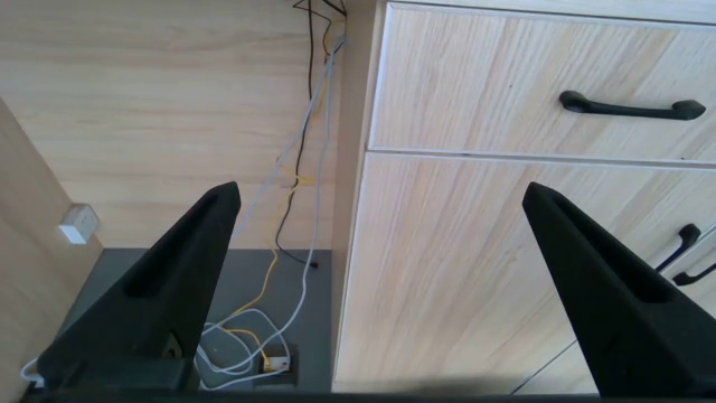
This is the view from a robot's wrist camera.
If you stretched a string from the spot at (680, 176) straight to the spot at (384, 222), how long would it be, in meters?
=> Straight line: 0.342 meters.
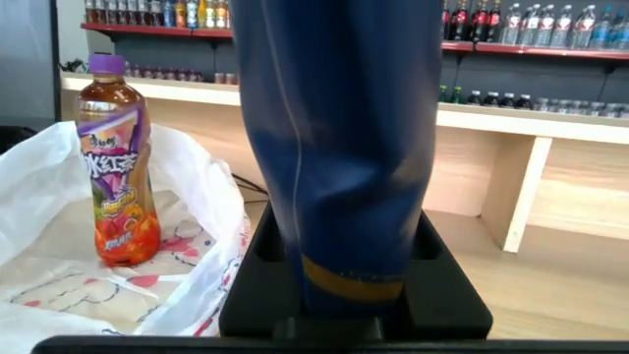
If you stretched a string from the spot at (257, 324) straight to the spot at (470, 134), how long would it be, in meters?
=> Straight line: 0.501 meters.
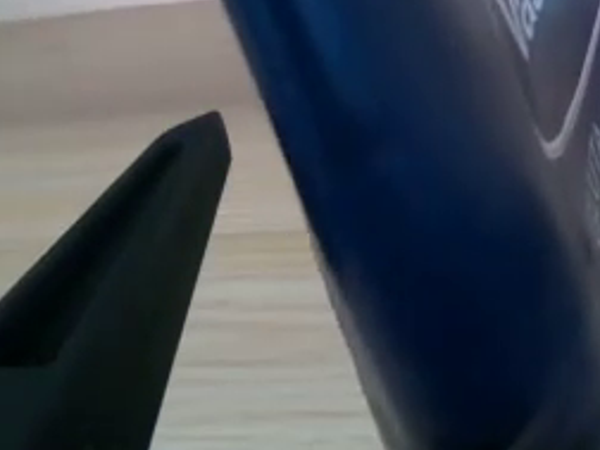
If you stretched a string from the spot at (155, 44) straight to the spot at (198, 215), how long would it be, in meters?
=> Straight line: 0.389 meters.
